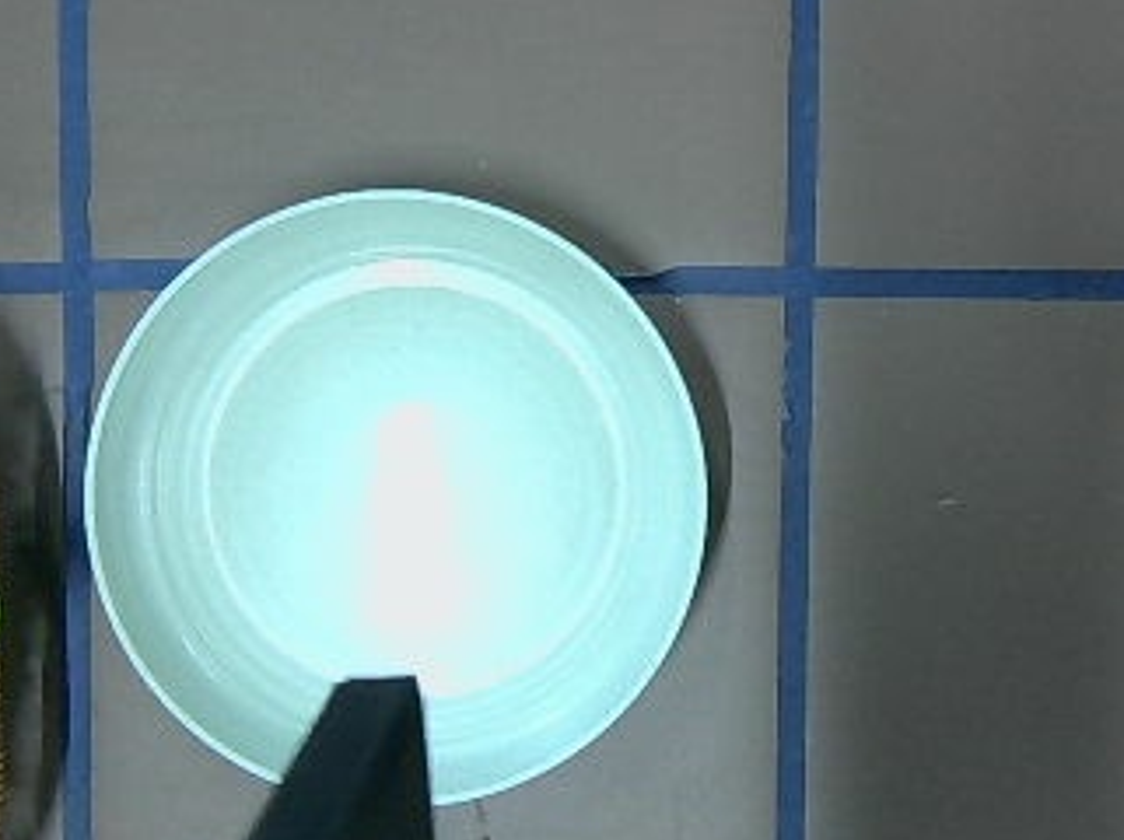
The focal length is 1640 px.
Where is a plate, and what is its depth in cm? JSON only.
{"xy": [393, 442], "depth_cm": 53.3}
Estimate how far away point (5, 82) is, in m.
0.529
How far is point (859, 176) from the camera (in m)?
0.536
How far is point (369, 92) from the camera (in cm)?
53.2
